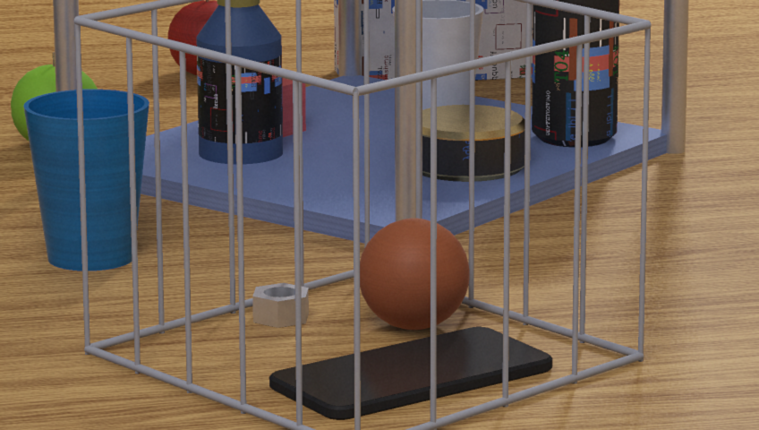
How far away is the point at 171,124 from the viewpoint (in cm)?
232.5

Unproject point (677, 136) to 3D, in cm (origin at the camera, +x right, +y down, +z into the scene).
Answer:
(21.6, -5.7, 223.5)

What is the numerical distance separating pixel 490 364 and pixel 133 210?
8.73 inches

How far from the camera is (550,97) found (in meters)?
2.19

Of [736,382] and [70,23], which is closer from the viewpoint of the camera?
[736,382]

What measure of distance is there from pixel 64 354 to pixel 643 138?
1.188 ft

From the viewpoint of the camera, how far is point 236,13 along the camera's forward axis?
2.15 metres

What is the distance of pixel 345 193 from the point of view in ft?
6.86

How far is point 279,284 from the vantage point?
188.4 cm

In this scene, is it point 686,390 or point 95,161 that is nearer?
point 686,390

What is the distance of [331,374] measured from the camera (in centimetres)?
175.0

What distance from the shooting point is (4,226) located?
2.07 metres

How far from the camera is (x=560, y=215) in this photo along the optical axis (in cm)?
208.7

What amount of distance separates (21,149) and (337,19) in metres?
0.32

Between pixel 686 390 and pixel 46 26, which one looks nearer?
pixel 686 390

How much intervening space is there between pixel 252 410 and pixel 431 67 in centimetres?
56.1

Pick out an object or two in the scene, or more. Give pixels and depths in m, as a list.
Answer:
- ball (408,273): 1.815 m
- nut (278,305): 1.852 m

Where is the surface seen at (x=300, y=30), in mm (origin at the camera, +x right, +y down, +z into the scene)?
(-48, -112, 1874)
